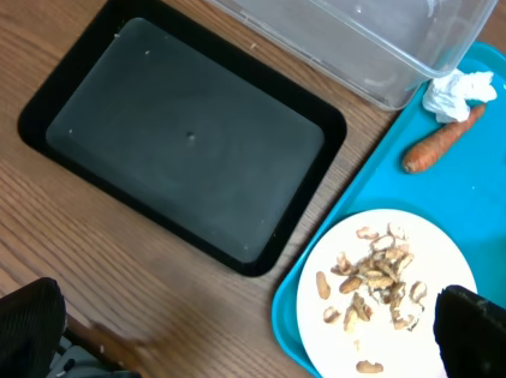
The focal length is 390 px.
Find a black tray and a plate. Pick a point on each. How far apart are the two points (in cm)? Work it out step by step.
Black tray: at (160, 113), depth ≈ 39.9 cm
Plate: at (406, 349), depth ≈ 38.3 cm
Offset in the image plane ≈ 34.1 cm
Depth offset = 39.9 - 38.3 = 1.6 cm
Straight-line distance = √(offset in the image plane² + depth offset²) = √(34.1² + 1.6²) = 34.1 cm
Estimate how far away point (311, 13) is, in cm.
37.0
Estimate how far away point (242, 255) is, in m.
0.39
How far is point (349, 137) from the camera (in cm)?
42.3
